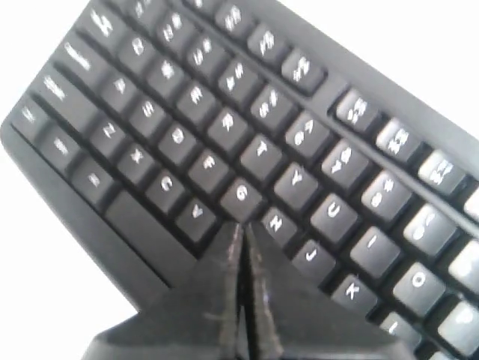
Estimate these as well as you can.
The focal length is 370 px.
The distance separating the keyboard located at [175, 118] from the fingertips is 8 centimetres.
